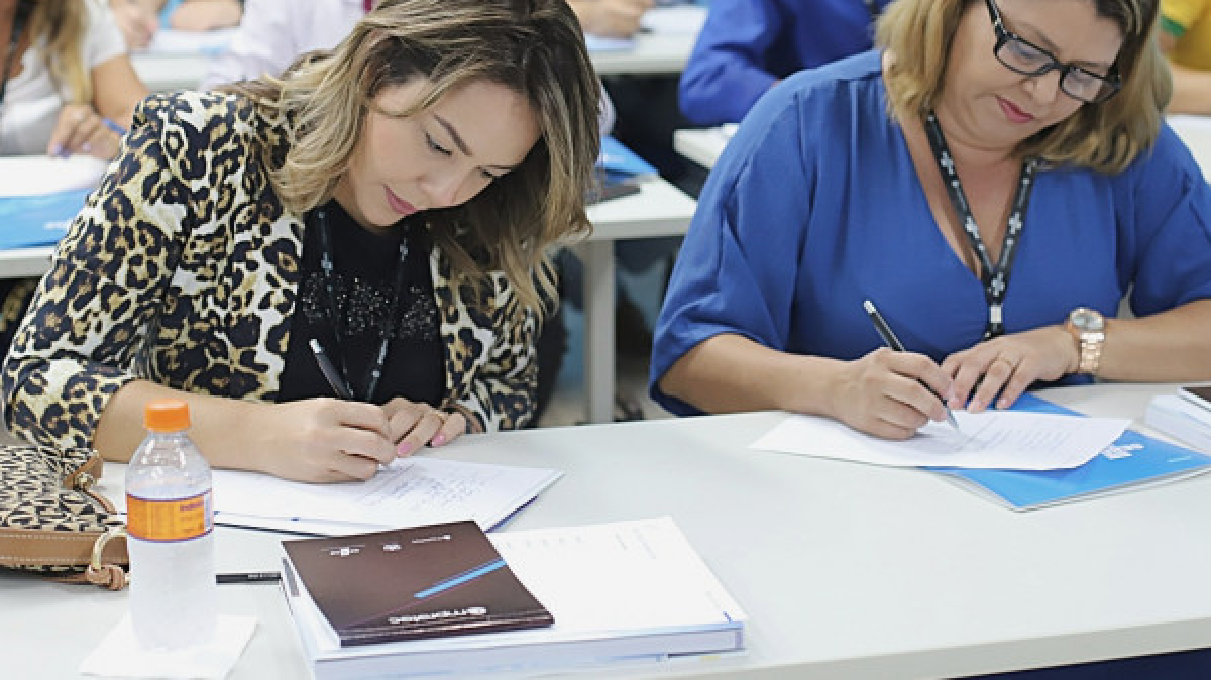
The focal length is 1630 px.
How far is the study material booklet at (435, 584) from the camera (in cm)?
142.6
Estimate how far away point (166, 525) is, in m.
1.363
